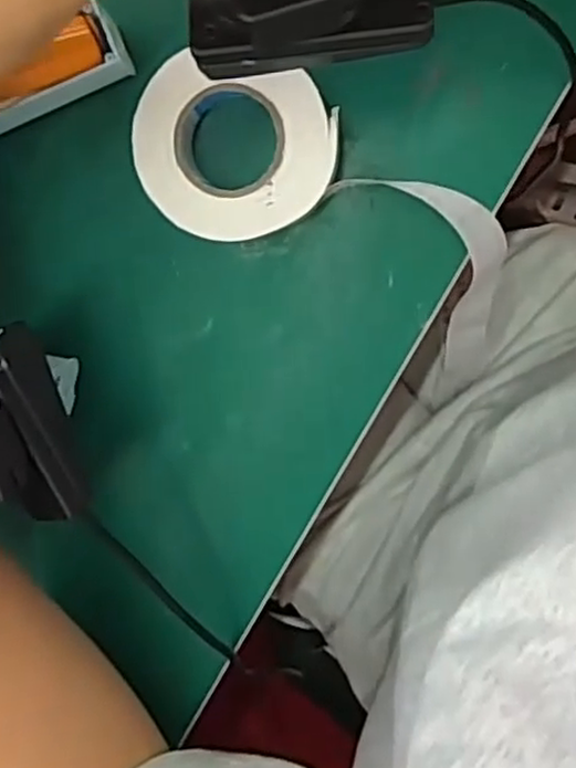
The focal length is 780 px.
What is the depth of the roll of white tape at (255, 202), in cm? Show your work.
Endpoints: (130, 142), (340, 142)
True size ≈ 8.4 cm
Size in the image = 340 - 130 = 210 px
Distance from the camera = focal length × true size / size in the image = 780 × 8.4 / 210 = 31.2 cm
